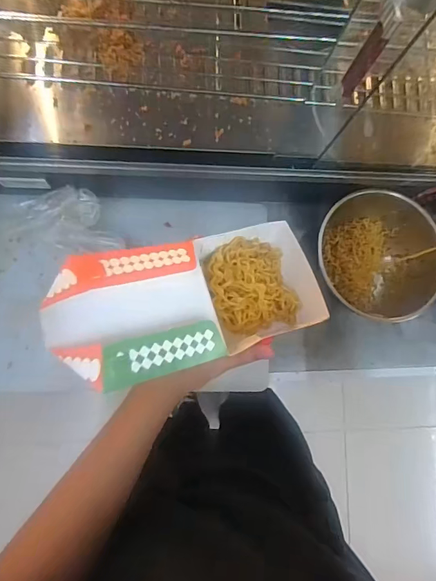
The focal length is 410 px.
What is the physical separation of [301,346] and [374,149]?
344mm

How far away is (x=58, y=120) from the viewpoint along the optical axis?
0.505 metres

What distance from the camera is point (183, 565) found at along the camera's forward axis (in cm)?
37.2

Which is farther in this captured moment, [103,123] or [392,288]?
[392,288]

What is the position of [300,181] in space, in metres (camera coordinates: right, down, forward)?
(0.118, -0.156, 0.584)

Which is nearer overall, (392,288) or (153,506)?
(153,506)

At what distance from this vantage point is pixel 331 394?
147.0 centimetres

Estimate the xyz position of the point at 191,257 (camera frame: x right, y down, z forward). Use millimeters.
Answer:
(-23, -29, 355)

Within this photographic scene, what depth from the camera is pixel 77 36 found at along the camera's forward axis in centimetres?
43.8

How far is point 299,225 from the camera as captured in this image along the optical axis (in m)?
0.619

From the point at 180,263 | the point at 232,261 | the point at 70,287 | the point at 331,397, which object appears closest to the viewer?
the point at 70,287

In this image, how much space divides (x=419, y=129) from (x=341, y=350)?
0.343 meters

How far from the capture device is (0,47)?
1.630 feet

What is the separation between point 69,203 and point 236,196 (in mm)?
238

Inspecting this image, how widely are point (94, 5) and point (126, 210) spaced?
0.239 meters

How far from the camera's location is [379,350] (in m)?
0.626

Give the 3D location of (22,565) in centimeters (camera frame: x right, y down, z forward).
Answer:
(-16.6, 23.4, 34.8)

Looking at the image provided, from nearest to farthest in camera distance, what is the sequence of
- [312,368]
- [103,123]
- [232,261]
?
[232,261]
[103,123]
[312,368]

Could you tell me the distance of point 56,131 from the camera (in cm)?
50.0

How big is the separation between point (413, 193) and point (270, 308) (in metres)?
0.357

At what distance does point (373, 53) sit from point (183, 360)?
0.912 feet

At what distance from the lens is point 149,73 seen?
51.9cm

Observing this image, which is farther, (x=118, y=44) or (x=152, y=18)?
(x=152, y=18)
